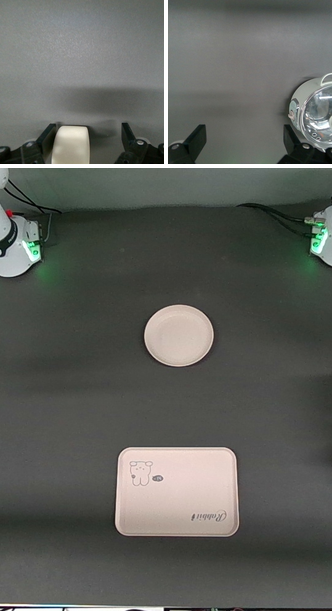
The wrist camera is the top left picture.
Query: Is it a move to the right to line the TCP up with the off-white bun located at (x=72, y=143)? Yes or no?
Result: No
